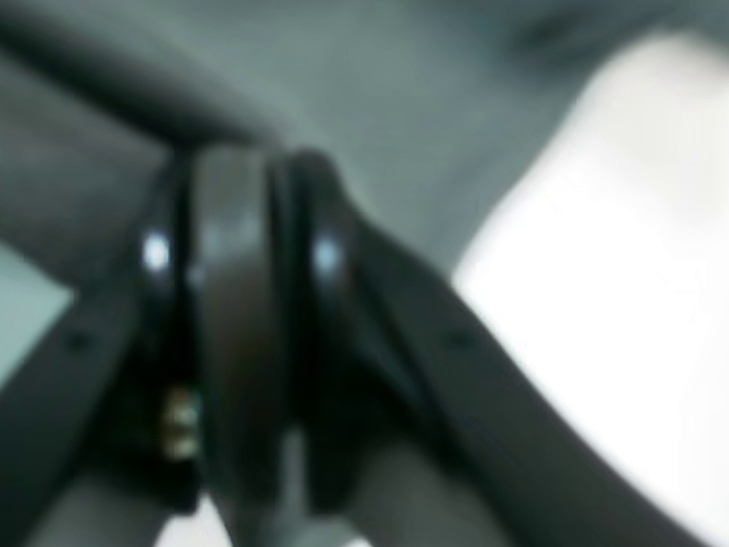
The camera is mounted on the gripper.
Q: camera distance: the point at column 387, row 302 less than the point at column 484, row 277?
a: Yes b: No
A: a
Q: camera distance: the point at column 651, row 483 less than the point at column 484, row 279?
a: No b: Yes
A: a
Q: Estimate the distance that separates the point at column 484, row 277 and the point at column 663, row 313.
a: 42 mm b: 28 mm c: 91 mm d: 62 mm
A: d
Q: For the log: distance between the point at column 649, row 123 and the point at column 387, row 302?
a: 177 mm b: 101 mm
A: a
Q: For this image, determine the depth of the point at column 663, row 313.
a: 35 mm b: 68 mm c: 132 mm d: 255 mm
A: d
